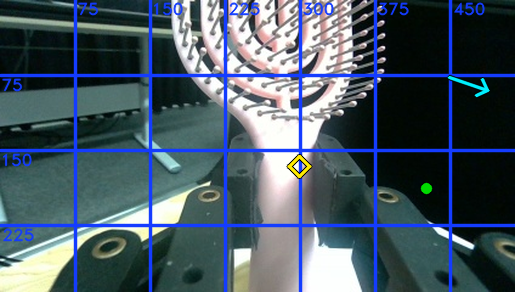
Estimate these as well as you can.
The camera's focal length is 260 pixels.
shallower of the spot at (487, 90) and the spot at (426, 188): spot at (487, 90)
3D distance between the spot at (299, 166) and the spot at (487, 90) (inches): 25.3
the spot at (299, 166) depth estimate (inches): 3.5
